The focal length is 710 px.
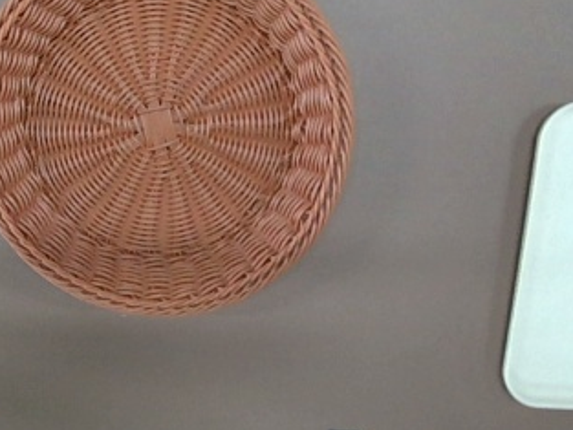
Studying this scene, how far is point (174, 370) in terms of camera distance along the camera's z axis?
0.623m

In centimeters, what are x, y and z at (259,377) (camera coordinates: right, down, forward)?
(-2.6, 14.5, 63.4)

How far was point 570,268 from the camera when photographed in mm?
652

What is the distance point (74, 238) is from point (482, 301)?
0.356 metres

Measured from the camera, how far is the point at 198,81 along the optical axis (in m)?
0.567

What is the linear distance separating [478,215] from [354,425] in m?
0.215

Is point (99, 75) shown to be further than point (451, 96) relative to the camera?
No

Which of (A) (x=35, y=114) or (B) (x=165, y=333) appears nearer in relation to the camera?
(A) (x=35, y=114)

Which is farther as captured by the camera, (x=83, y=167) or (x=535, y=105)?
(x=535, y=105)

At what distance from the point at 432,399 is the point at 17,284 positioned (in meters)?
0.382

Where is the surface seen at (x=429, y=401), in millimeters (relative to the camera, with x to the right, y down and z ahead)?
(124, 167, 660)

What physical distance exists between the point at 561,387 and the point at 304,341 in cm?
23.1

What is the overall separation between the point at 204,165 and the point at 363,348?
21.6cm

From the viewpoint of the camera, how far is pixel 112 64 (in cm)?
55.6

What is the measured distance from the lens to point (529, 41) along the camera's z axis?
61.5 centimetres

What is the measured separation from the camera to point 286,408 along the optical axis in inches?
25.31

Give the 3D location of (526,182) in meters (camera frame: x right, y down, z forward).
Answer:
(0.198, -0.028, 0.635)

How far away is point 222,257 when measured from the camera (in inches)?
22.84

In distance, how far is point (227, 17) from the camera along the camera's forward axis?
1.841 feet

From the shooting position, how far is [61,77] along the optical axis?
0.552 meters

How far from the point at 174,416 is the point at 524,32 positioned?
0.441 m
